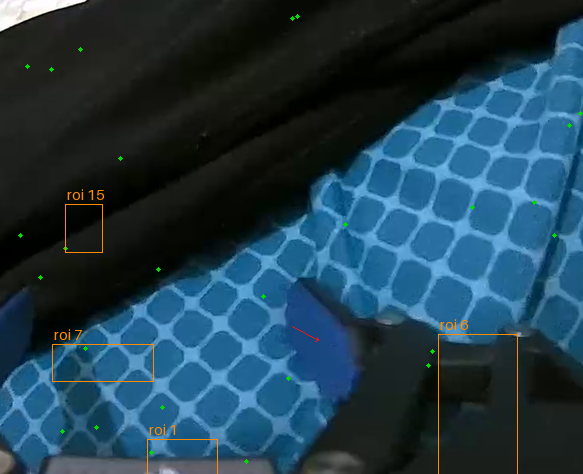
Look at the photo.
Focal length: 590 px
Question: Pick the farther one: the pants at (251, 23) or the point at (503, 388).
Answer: the pants at (251, 23)

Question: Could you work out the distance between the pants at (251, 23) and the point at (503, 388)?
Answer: 11.9 cm

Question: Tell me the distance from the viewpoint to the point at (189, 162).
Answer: 16.0 cm

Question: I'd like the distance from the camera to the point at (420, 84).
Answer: 15.6 cm

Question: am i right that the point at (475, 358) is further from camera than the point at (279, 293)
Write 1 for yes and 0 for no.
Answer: 0

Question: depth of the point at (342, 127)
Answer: 15.7 cm

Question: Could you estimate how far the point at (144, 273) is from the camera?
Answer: 16.2 cm

